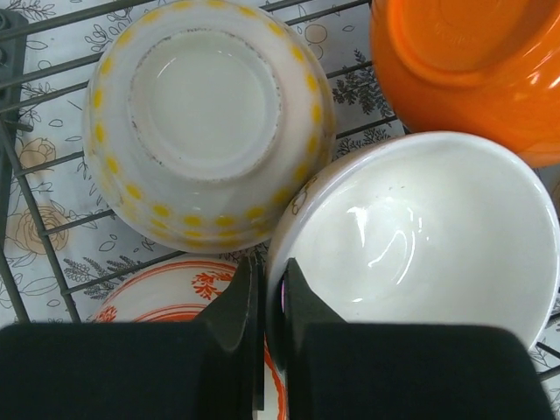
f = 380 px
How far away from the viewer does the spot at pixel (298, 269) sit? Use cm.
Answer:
12.1 cm
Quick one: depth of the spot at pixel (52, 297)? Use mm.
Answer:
202 mm
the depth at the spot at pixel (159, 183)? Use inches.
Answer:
5.4 in
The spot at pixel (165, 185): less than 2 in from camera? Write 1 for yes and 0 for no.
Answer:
0
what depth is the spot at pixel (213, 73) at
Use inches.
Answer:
5.1 in
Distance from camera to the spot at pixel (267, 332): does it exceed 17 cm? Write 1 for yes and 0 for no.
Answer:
0
